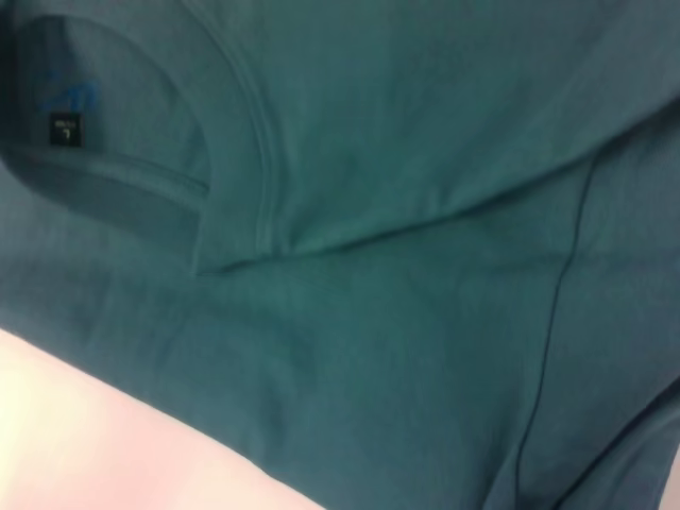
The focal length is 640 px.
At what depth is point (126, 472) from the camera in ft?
0.883

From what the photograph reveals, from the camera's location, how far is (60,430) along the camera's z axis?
28.1 cm

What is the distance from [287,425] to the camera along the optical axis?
0.814ft

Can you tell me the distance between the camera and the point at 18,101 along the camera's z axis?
0.279 meters

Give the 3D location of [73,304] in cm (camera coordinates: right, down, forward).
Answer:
(-11.4, 1.9, 27.1)

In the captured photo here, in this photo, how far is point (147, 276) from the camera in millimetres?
272

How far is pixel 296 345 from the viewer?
25.1 centimetres

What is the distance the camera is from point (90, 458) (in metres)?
0.276

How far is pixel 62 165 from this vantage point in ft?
0.919

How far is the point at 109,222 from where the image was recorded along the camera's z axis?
0.879ft
